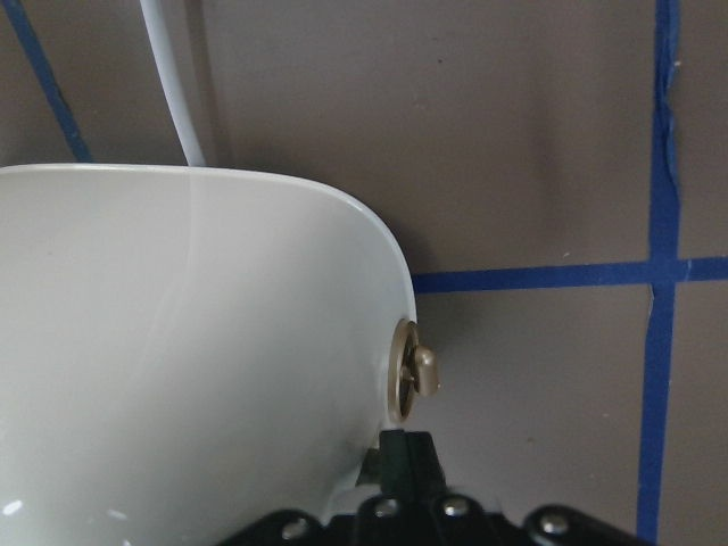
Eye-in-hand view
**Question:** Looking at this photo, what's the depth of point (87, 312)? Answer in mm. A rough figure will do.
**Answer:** 142 millimetres

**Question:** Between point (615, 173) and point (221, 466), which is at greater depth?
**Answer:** Point (615, 173)

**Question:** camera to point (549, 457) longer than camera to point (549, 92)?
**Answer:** Yes

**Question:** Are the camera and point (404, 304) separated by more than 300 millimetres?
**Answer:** No

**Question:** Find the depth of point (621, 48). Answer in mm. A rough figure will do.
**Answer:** 166 millimetres

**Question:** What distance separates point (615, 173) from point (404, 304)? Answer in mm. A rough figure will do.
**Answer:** 90 millimetres

